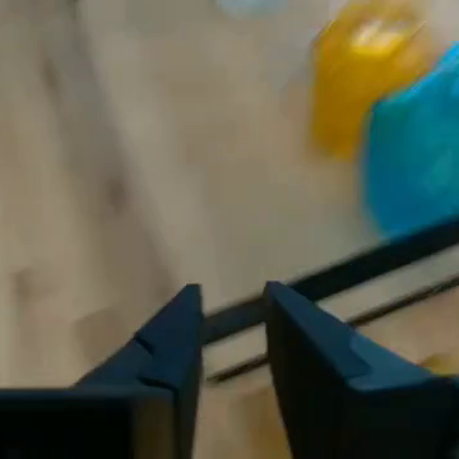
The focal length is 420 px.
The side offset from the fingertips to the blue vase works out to 11 cm right.
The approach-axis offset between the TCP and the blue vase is 10 cm.
